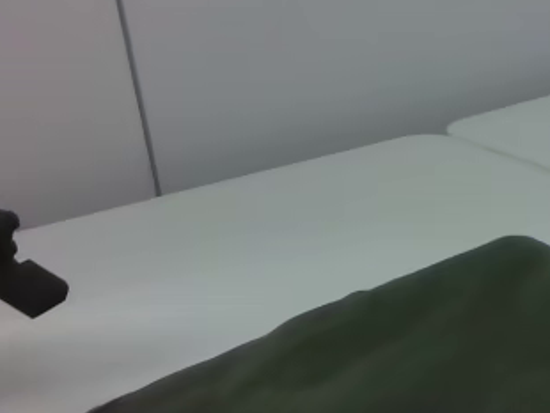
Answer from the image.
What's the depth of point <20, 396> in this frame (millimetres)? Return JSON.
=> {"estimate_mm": 501}
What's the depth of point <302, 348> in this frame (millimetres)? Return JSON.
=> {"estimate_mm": 486}
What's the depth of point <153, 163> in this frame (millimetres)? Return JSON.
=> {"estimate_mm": 792}
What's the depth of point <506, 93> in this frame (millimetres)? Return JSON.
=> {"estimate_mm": 888}
